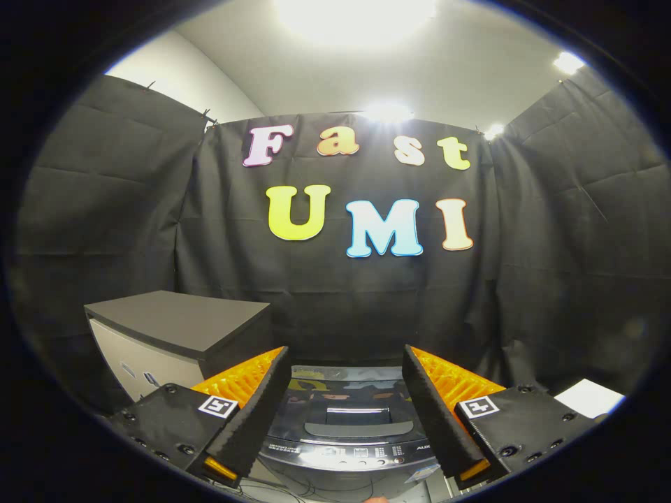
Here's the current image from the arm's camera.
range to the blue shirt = not in the image
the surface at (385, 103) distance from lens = 2.301 meters
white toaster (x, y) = not in the image
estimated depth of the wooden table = wooden table not visible
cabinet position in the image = (179, 332)
